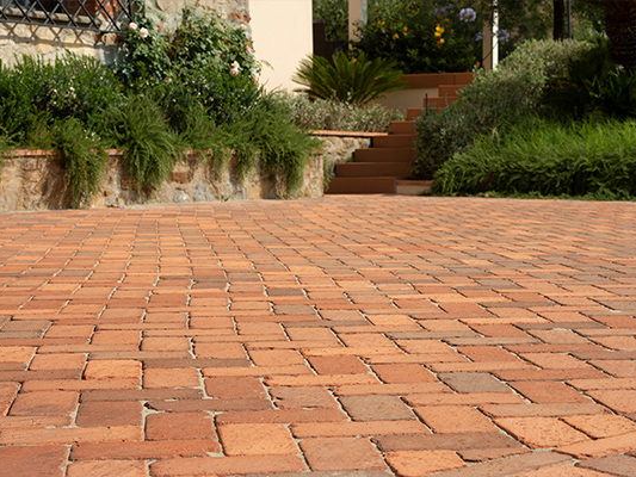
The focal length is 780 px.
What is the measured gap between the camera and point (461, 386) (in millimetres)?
2639

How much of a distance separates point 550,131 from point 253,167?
439 centimetres

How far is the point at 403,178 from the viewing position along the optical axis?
11704mm

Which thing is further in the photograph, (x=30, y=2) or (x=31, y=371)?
(x=30, y=2)

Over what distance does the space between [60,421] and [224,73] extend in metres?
8.01

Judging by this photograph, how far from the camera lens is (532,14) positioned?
19629mm

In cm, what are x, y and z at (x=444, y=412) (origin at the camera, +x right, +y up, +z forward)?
(39, -54, 241)

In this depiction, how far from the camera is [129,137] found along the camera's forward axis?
26.3 ft

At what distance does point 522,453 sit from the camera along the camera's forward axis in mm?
2123

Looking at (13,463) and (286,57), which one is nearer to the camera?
(13,463)

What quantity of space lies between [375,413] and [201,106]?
6896 mm

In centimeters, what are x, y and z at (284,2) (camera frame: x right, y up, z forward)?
(-58, 408, 1348)

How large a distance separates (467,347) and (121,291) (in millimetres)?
1885

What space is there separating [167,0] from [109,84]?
1855mm

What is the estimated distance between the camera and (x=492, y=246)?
18.5 feet

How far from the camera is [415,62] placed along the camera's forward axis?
51.1 feet

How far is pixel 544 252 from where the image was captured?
537 centimetres

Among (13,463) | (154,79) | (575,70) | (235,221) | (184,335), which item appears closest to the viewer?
(13,463)

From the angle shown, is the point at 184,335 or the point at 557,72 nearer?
the point at 184,335

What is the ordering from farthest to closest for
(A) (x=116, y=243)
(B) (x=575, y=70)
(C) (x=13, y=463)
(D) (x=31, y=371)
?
(B) (x=575, y=70), (A) (x=116, y=243), (D) (x=31, y=371), (C) (x=13, y=463)

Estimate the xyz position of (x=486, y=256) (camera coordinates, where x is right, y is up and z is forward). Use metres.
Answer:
(1.12, -0.12, 5.19)

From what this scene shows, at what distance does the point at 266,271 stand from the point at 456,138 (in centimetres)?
702

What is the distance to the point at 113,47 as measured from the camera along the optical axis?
944cm
